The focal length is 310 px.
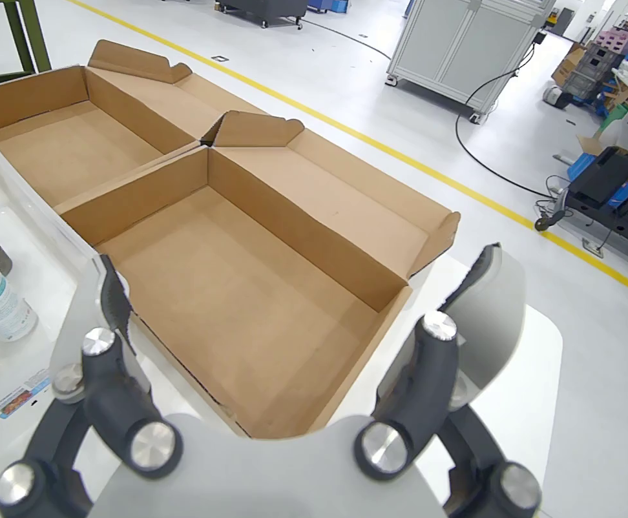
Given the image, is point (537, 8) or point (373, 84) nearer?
point (537, 8)

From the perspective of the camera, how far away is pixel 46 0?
2.356 m

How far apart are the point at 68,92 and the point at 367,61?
3.343 meters

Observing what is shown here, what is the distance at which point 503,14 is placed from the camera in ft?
6.963

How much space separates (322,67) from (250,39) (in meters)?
0.789

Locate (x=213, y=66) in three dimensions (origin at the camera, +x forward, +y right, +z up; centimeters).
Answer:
(215.9, -76.5, 146.4)

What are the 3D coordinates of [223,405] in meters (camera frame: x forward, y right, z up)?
(0.271, -0.080, -0.128)

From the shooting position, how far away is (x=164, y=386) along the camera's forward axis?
28.0 centimetres

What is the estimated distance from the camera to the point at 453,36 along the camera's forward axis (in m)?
2.390

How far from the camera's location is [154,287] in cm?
33.9

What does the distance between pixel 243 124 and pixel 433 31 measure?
9.231ft

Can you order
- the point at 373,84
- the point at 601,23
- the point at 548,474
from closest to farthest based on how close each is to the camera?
the point at 548,474 → the point at 373,84 → the point at 601,23

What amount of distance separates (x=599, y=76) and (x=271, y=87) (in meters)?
3.952

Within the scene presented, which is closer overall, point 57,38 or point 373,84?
point 57,38

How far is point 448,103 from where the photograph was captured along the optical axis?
282.2 cm

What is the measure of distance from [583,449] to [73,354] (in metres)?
1.452

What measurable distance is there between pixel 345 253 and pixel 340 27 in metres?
4.644

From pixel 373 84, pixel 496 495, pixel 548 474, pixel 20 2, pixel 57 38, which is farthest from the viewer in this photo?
pixel 373 84

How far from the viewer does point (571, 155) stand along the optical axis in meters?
2.701

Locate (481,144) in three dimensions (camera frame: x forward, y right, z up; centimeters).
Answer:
(238.0, 128.3, 87.8)

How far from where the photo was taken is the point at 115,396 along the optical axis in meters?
0.069

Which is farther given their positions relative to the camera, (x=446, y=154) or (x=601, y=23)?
(x=601, y=23)

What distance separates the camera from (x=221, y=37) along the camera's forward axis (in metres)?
2.622
